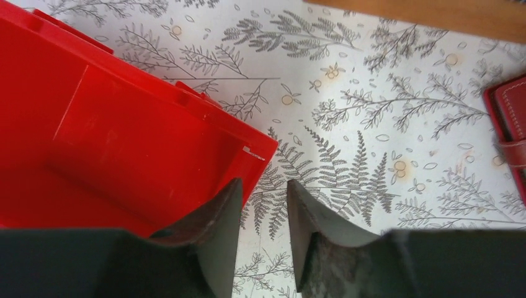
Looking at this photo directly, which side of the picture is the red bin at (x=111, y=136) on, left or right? left
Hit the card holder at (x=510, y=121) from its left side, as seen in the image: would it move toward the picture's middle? no
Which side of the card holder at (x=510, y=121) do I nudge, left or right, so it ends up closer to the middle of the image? right
